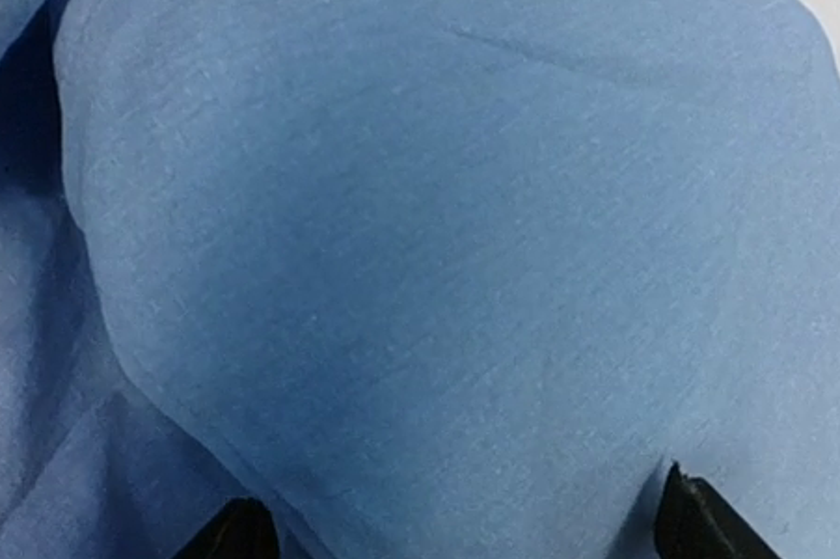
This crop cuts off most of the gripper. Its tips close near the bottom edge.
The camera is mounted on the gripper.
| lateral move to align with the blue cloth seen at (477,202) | 0.4 cm to the right |
